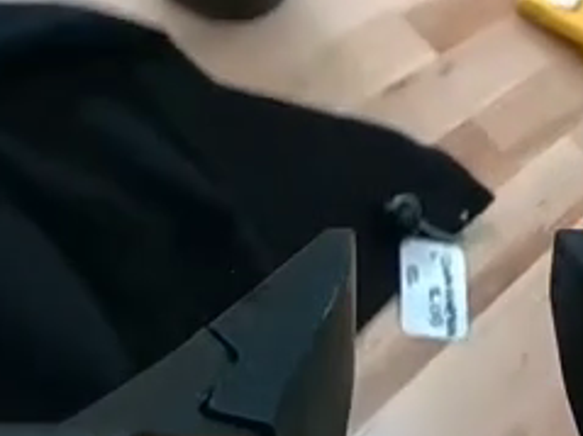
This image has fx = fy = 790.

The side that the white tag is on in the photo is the right.
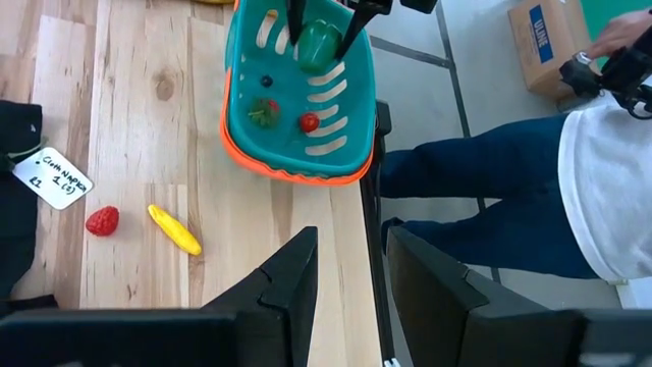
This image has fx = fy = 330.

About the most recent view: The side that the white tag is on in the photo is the left.
